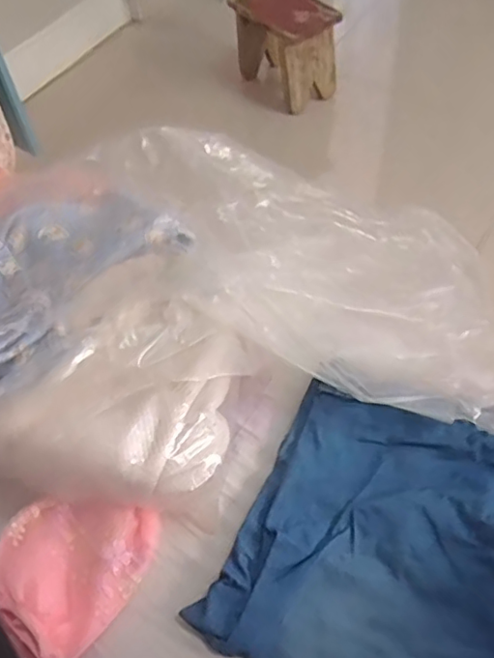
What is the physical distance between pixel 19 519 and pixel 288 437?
0.263 m

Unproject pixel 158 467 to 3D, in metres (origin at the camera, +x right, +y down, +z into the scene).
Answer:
(-0.075, 0.117, 0.483)

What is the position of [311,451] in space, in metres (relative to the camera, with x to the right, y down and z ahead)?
(0.062, 0.117, 0.550)

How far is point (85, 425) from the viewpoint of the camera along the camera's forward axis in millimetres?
482

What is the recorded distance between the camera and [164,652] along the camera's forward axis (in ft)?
1.545

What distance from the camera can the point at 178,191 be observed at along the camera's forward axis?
2.349ft

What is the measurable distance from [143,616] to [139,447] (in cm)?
14.9

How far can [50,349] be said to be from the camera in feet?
1.798

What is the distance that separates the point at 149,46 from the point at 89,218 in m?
1.317

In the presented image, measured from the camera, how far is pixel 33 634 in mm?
449

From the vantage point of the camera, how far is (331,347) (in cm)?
59.6

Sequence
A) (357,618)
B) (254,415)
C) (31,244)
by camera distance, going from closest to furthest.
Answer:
1. (357,618)
2. (254,415)
3. (31,244)

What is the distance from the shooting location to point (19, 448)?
0.484 m

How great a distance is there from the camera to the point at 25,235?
663 millimetres

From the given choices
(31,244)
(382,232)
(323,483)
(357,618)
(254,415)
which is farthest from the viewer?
(382,232)

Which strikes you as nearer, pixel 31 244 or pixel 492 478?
pixel 492 478

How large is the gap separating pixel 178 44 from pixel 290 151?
52.7 centimetres

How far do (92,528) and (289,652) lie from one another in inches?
8.26

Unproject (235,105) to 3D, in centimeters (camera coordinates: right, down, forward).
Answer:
(-3.1, -58.1, 156.8)

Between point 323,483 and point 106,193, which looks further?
point 106,193

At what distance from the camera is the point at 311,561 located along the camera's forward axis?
0.493 m

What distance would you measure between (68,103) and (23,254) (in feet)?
4.590

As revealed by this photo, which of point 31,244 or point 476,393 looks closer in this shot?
point 476,393
